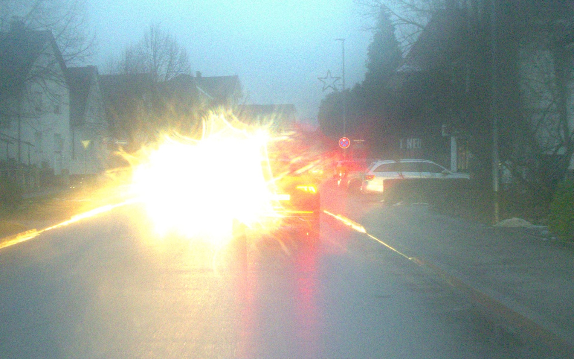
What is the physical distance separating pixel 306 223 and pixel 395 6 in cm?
3568

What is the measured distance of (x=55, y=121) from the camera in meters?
71.7

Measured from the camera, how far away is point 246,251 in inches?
788

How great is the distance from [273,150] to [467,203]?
7.51 m

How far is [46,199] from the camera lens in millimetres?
35376

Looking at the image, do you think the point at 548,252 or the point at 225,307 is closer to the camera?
the point at 225,307

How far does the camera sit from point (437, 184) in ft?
112

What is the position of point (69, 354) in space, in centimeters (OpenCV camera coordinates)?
(-172, 141, 818)

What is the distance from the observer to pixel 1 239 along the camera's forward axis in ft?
65.1

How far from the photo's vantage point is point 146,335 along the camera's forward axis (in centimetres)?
922

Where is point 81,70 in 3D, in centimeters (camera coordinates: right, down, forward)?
(-626, -320, 3147)

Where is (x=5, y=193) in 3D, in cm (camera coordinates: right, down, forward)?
(-872, 54, 3192)

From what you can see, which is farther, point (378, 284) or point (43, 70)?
point (43, 70)

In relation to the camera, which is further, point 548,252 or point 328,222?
point 328,222

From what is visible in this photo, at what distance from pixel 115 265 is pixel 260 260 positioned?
5.19 metres

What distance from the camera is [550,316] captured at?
9509mm

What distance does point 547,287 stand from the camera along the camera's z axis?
11714 mm

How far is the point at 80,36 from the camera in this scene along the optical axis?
106ft

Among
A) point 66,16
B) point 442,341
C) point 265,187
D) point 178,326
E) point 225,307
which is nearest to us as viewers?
point 442,341

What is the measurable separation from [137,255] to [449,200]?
42.2 ft

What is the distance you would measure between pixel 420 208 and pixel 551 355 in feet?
84.2

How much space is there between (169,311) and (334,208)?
381 inches

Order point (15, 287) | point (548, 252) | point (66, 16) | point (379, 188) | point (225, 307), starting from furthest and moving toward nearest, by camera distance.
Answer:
point (379, 188) → point (66, 16) → point (548, 252) → point (15, 287) → point (225, 307)
